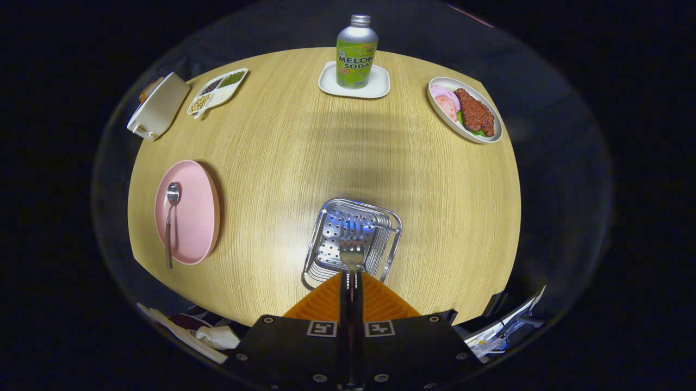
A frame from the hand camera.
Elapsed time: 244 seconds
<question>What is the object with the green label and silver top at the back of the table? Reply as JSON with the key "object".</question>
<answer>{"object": "bottle of melon soda"}</answer>
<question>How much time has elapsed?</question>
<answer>244 seconds have elapsed.</answer>
<question>Estimate how far from the lens point 291,77 is. No need to be exact.</question>
<answer>It's roughly 27 cm from the lens.</answer>
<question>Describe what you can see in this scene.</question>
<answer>A light wooden table is seen through a round wide-angle view with dark surroundings. On it are a pink oval plate with a spoon, a divided dish of food, a white container, a Melon Soda bottle on a white dish, a bowl of food and a metal rack or basket. A gripper with orange parts reaches in from the bottom, with a fork at its tip.</answer>
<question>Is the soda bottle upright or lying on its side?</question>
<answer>The soda bottle is upright.</answer>
